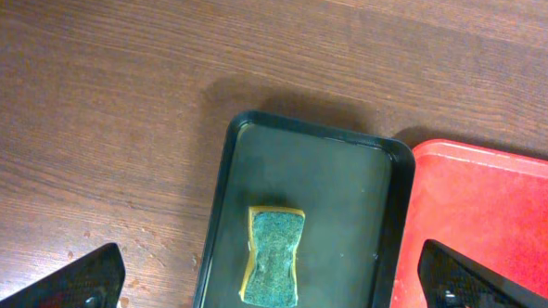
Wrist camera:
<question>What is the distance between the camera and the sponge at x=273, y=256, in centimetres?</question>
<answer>Its depth is about 29.6 centimetres.</answer>
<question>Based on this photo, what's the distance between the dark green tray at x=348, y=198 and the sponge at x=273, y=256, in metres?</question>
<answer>Close to 0.103 metres.</answer>
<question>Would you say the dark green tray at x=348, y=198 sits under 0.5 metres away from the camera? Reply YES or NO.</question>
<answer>YES.</answer>
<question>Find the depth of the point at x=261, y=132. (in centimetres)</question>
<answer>Depth: 32.5 centimetres.</answer>
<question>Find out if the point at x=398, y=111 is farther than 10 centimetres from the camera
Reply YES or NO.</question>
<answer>YES.</answer>
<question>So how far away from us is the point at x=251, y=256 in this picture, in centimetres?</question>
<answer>Approximately 30.2 centimetres.</answer>
